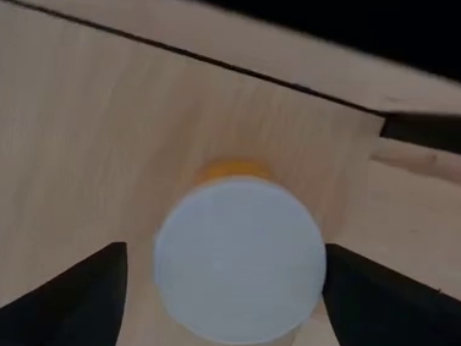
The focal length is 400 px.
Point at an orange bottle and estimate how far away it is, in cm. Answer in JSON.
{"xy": [241, 261], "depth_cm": 10.3}
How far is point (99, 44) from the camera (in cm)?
16.0
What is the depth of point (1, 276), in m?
0.19
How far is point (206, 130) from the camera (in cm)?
16.3
